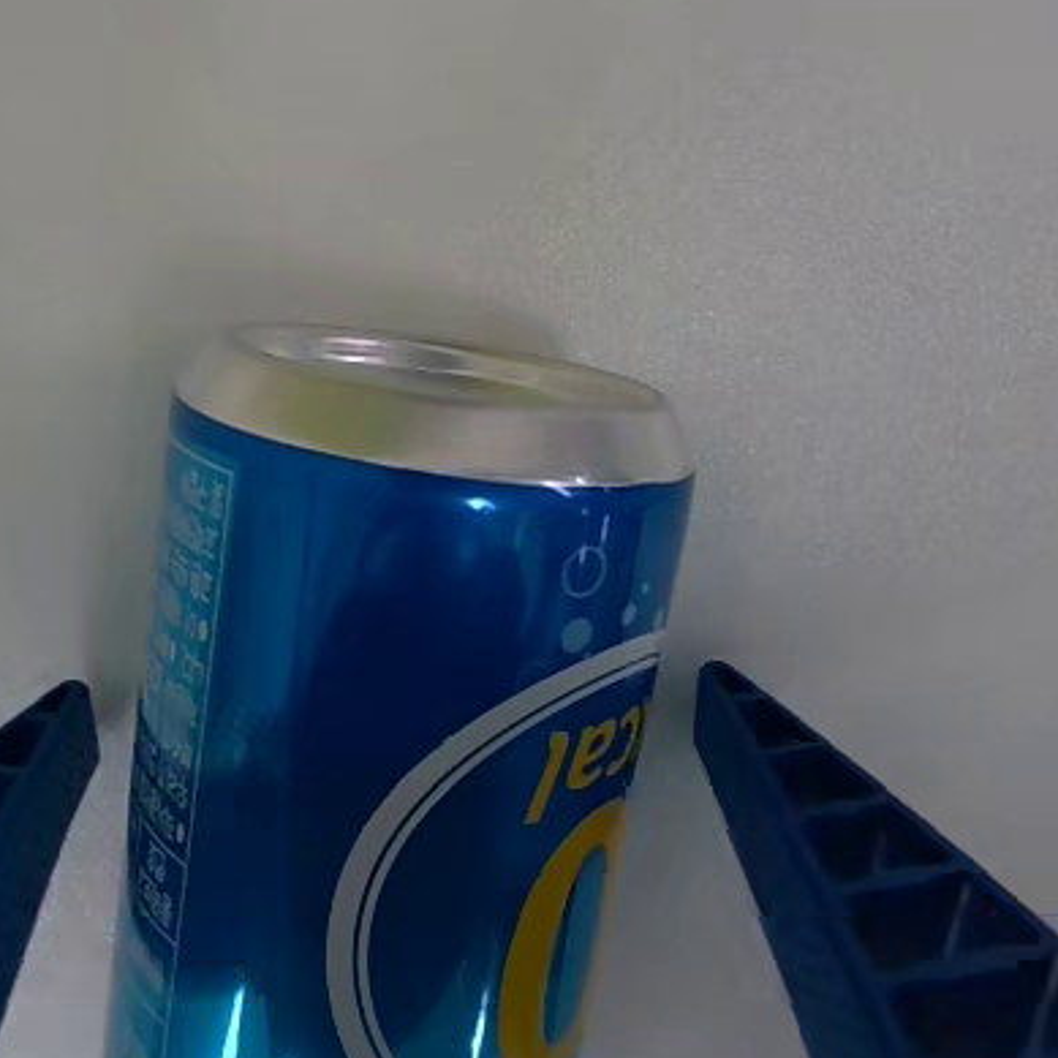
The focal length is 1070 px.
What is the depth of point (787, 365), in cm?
13.0
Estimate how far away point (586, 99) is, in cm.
12.7
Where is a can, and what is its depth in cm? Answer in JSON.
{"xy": [395, 694], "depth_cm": 8.9}
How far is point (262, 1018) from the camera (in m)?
0.095
